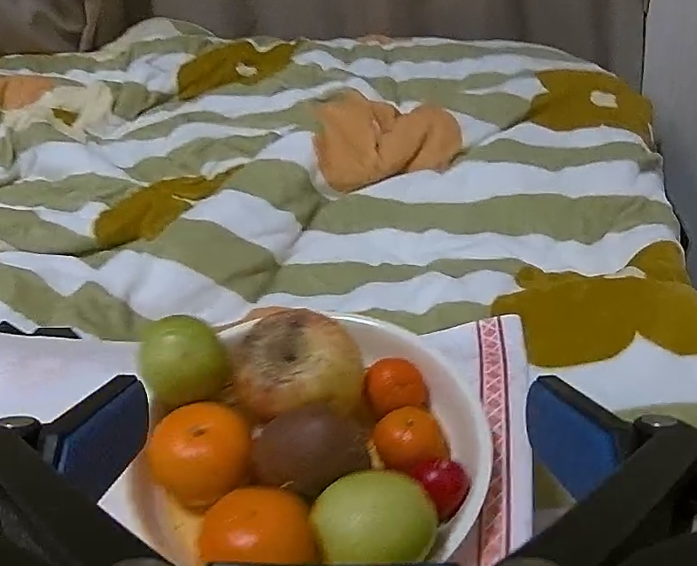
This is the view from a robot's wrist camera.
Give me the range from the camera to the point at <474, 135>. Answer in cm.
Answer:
It's 95.6 centimetres away.
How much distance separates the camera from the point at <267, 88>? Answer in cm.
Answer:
Close to 114.6 centimetres.
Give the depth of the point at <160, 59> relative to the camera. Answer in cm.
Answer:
That's 122.2 centimetres.
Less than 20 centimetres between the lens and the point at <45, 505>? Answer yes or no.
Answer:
yes
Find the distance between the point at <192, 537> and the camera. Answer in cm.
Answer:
I'd say 33.4 centimetres.
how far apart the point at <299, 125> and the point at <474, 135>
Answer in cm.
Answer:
approx 26.0 centimetres
